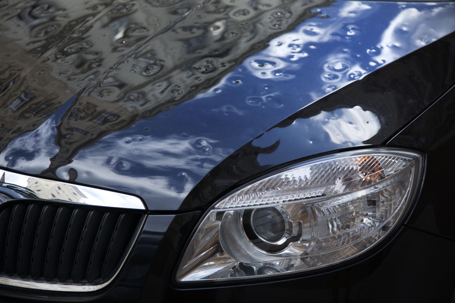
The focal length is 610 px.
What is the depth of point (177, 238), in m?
1.03
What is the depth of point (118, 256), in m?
1.06
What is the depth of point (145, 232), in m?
1.03
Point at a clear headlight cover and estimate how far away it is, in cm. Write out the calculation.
Location: (304, 215)
Edges: (179, 268), (420, 171)
Apparent span = √((420 − 179)² + (268 − 171)²) = 260 px
True span ≈ 44.4 cm
Depth = focal length × true span / apparent span = 610 × 44.4 / 260 = 104.2 cm
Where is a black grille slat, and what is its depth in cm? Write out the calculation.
Location: (43, 241)
Edges: (34, 278), (50, 205)
Apparent span = √((50 − 34)² + (278 − 205)²) = 75 px
True span ≈ 13.5 cm
Depth = focal length × true span / apparent span = 610 × 13.5 / 75 = 109.8 cm
